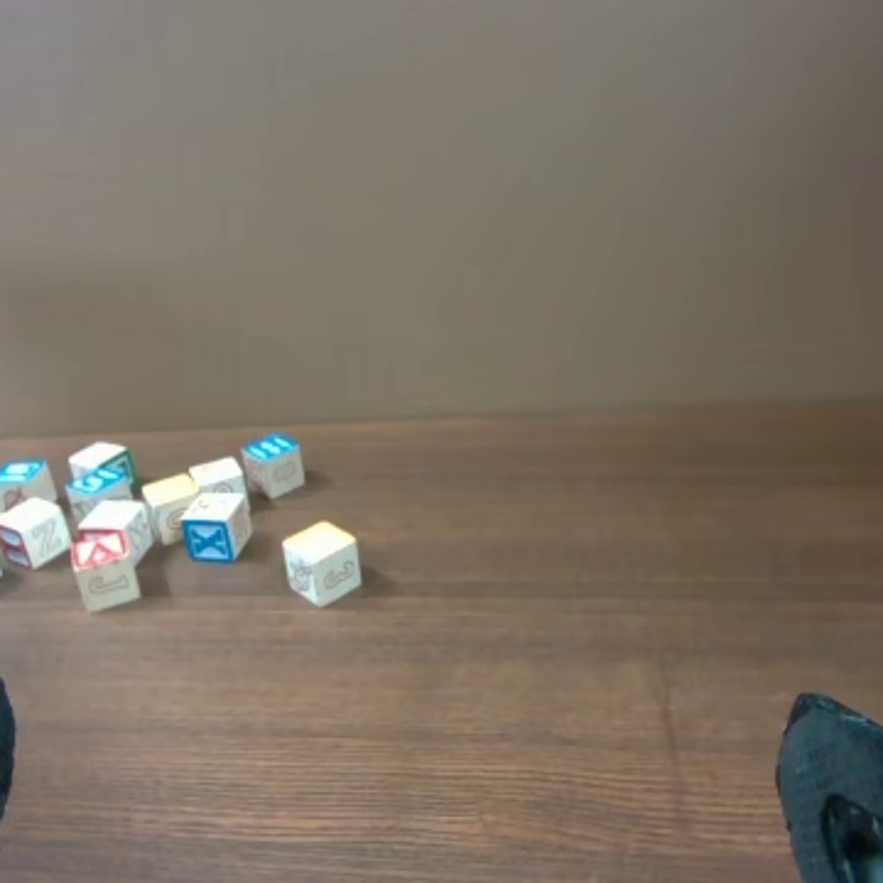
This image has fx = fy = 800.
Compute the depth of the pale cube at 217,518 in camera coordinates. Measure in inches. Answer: 18.0 inches
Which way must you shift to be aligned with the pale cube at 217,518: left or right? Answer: Left
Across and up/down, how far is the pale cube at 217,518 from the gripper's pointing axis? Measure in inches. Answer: Left by 4.2 inches, then down by 6.3 inches
